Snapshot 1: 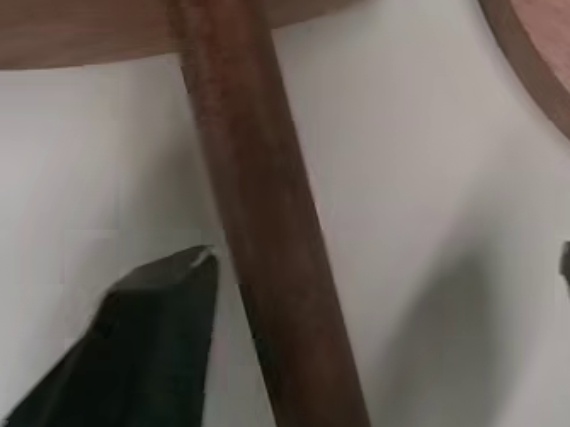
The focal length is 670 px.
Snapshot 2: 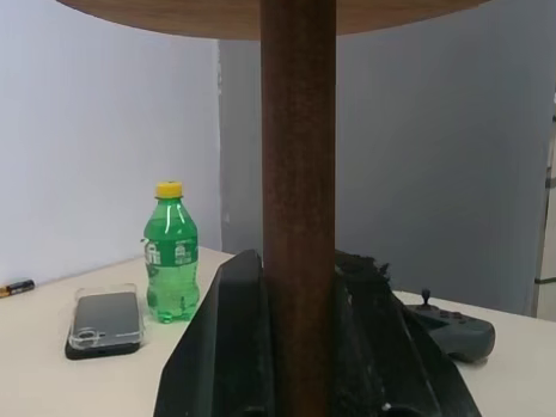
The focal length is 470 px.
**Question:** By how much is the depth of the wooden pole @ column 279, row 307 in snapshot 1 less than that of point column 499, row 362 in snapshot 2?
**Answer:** 36.0 cm

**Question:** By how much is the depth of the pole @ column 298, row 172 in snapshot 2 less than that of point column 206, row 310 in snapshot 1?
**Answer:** 2.7 cm

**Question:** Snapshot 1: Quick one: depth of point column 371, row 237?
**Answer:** 12.8 cm

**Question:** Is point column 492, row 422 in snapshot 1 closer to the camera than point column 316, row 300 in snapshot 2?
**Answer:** no

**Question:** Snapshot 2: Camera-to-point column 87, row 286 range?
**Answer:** 66.4 cm

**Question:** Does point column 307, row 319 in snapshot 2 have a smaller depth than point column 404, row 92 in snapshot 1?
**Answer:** yes

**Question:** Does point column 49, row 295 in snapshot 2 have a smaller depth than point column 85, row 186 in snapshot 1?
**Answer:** no

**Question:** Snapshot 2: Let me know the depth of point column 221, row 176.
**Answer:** 97.7 cm

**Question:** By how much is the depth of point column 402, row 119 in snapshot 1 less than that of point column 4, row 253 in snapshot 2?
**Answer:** 50.0 cm

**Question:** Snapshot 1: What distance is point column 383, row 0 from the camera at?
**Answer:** 13.3 cm

